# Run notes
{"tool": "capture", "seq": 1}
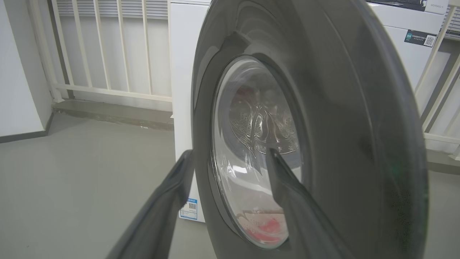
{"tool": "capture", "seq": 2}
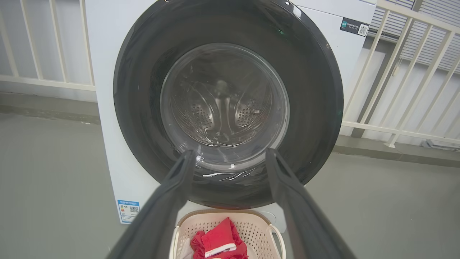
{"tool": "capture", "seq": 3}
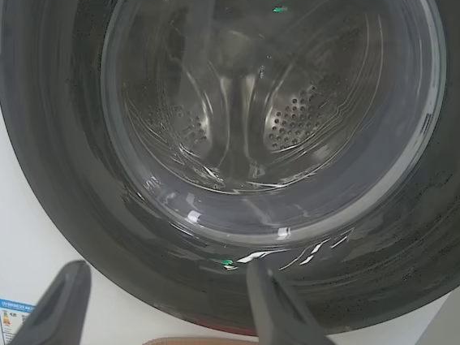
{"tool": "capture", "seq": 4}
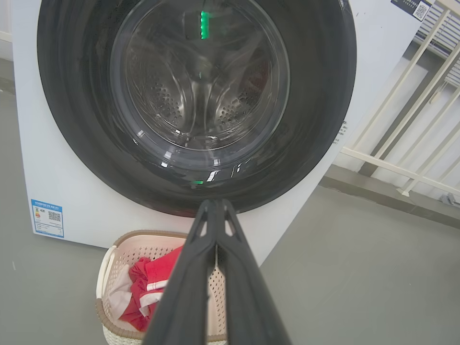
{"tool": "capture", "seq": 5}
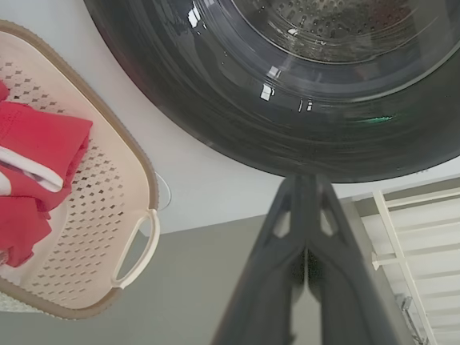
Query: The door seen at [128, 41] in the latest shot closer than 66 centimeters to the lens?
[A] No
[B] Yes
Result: [B] Yes
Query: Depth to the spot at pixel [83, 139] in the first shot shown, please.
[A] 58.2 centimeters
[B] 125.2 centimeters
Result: [B] 125.2 centimeters
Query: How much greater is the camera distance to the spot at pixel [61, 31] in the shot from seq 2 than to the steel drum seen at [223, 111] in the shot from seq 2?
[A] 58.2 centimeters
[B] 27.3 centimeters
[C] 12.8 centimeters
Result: [A] 58.2 centimeters
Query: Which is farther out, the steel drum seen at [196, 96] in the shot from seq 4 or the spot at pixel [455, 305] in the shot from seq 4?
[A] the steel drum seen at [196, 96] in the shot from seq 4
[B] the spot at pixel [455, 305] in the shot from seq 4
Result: [B] the spot at pixel [455, 305] in the shot from seq 4
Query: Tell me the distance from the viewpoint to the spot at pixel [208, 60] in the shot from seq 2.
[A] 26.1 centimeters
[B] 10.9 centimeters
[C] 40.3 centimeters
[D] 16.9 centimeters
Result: [C] 40.3 centimeters
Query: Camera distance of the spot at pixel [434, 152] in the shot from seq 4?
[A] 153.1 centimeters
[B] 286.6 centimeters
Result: [A] 153.1 centimeters
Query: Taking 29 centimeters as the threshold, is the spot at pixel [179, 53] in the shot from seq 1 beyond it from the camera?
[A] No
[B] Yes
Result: [B] Yes
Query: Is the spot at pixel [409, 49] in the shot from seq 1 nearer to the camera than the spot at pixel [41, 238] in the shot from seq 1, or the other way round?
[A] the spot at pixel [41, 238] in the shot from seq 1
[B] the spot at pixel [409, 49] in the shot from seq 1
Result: [B] the spot at pixel [409, 49] in the shot from seq 1
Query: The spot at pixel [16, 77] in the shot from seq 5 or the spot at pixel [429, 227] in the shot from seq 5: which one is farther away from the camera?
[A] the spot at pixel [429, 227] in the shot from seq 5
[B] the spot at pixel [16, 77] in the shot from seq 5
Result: [A] the spot at pixel [429, 227] in the shot from seq 5
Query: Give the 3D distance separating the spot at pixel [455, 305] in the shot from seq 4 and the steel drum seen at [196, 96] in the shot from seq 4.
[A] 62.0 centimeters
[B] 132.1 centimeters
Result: [B] 132.1 centimeters
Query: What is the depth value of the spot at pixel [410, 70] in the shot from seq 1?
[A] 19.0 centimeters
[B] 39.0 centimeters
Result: [B] 39.0 centimeters
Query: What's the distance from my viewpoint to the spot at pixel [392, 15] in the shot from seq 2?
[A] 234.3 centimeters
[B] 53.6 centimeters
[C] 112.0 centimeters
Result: [C] 112.0 centimeters
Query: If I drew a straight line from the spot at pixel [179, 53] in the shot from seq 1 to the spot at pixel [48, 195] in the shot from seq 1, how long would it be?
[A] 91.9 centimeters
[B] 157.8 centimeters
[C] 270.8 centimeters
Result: [A] 91.9 centimeters
